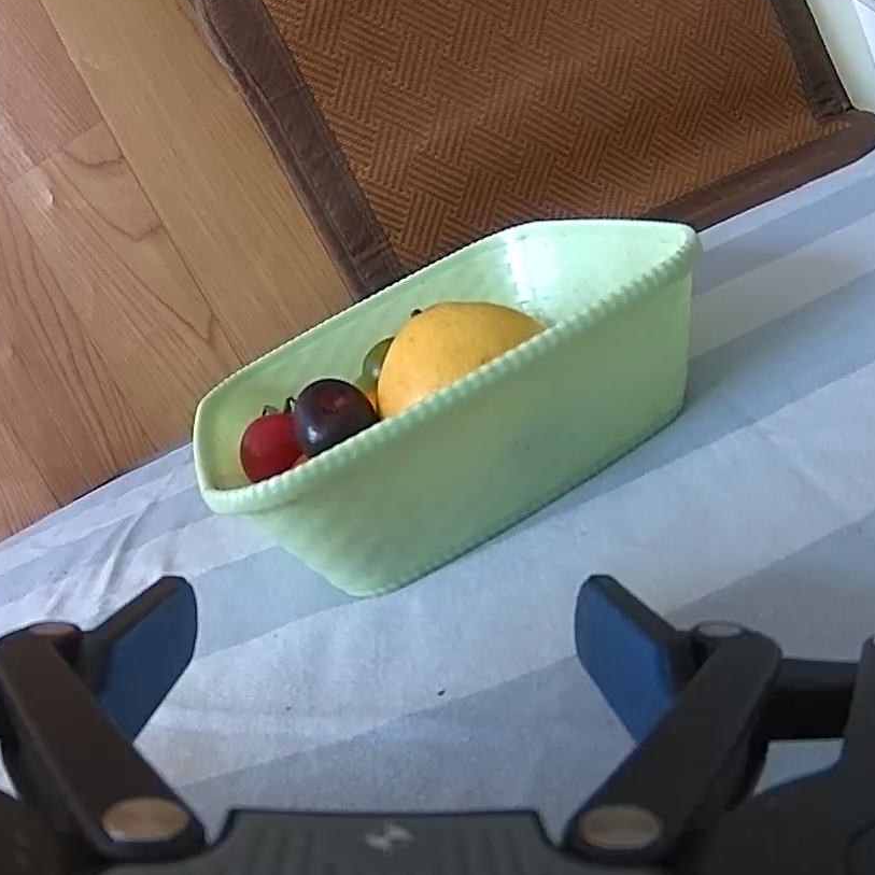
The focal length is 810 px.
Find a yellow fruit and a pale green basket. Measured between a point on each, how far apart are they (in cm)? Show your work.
Yellow fruit: pixel (445, 343), depth ≈ 23.2 cm
Pale green basket: pixel (445, 474), depth ≈ 21.9 cm
Offset in the image plane ≈ 3.6 cm
Depth offset = 23.2 - 21.9 = 1.3 cm
Straight-line distance = sqrt(offset in the image plane^2 + depth offset^2) = sqrt(3.6^2 + 1.3^2) = 3.8 cm
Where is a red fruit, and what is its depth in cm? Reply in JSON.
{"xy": [266, 450], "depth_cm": 28.4}
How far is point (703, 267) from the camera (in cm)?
35.2
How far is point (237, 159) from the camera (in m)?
0.50
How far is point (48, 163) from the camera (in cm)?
49.9
